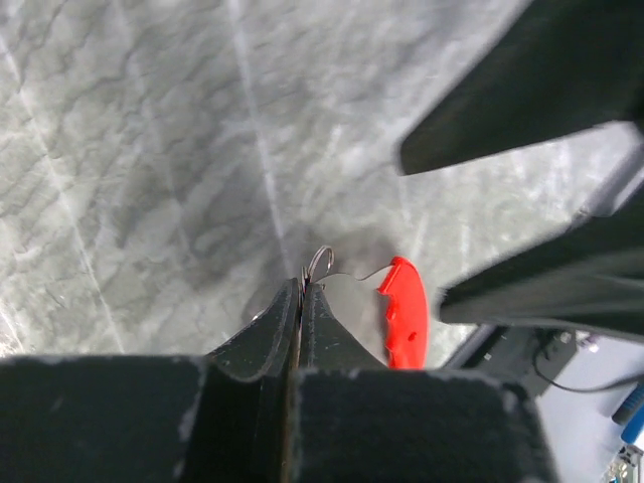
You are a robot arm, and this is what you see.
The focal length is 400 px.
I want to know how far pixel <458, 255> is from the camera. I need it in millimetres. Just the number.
258
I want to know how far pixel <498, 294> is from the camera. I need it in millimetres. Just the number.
89
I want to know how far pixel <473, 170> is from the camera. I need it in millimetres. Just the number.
242
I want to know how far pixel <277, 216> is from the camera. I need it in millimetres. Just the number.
179
